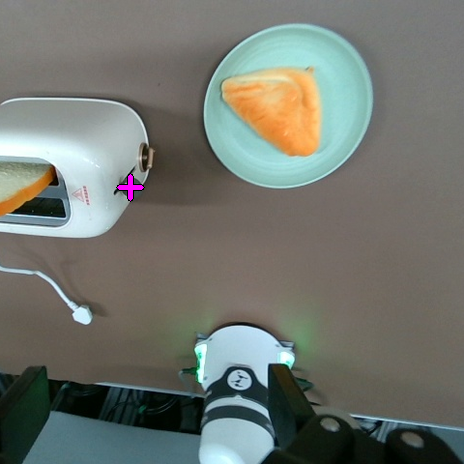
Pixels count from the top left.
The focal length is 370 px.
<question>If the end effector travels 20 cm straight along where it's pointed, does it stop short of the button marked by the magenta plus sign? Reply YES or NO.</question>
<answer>YES</answer>
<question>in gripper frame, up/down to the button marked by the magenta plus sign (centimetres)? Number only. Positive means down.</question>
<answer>-7.0</answer>
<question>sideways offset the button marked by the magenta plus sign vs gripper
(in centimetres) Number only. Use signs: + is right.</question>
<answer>-5.3</answer>
